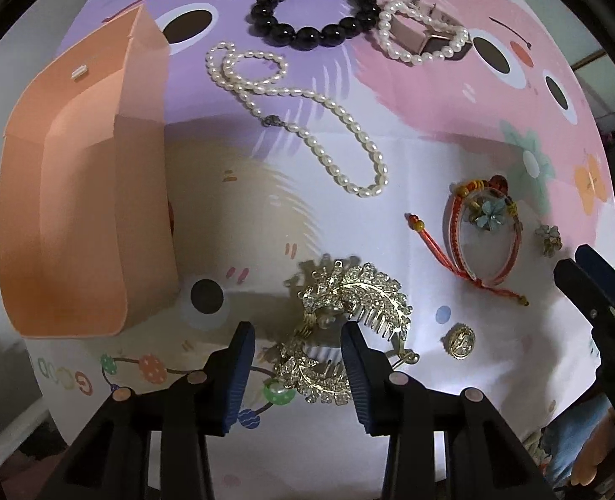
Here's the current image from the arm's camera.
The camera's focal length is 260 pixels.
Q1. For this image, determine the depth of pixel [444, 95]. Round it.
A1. roughly 13 cm

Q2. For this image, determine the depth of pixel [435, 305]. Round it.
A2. roughly 13 cm

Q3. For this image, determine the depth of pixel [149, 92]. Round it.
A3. roughly 10 cm

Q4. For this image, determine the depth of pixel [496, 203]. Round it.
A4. roughly 12 cm

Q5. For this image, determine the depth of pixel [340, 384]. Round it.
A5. roughly 11 cm

